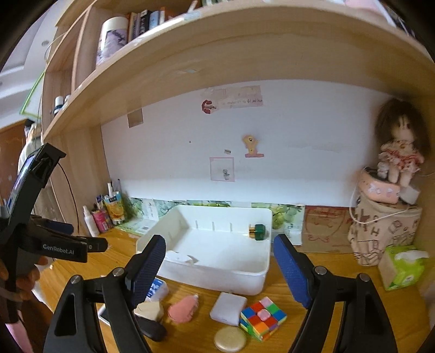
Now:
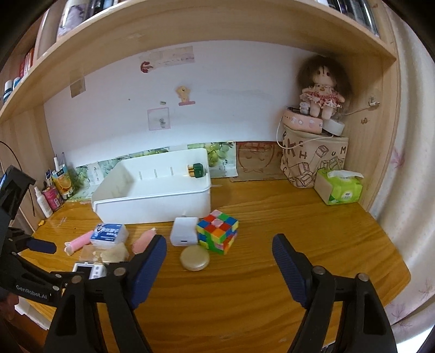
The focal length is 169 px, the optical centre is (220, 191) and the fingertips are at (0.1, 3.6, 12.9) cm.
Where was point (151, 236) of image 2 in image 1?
[192, 305]
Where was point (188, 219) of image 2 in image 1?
[235, 299]
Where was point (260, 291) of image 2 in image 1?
out of view
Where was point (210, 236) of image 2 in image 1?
[252, 327]
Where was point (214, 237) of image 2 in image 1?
[255, 331]
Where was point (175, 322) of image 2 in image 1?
out of view
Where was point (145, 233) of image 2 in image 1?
[187, 299]
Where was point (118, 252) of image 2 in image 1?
[151, 309]
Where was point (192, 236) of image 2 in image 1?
[234, 318]
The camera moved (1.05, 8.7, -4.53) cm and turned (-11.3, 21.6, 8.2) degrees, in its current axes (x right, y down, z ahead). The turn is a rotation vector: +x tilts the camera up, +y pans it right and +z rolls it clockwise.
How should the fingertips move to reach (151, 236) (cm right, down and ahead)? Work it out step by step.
In image 1: (192, 305)
Lens distortion: too large to triangulate
Depth by eye ≈ 32.6 cm
Right of the camera ≈ -14.5 cm
Down from the camera ≈ 9.5 cm
From the fingertips = (right, down, depth) - fingertips = (-14.5, 9.5, 32.6) - (0.1, 3.6, 12.9) = (-14.6, 5.9, 19.7) cm
Between the fingers? no
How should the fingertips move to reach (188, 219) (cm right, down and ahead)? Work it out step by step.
In image 1: (235, 299)
Lens distortion: too large to triangulate
Depth by eye ≈ 34.8 cm
Right of the camera ≈ -6.7 cm
Down from the camera ≈ 5.9 cm
From the fingertips = (right, down, depth) - fingertips = (-6.7, 5.9, 34.8) - (0.1, 3.6, 12.9) = (-6.8, 2.3, 21.9) cm
Between the fingers? no
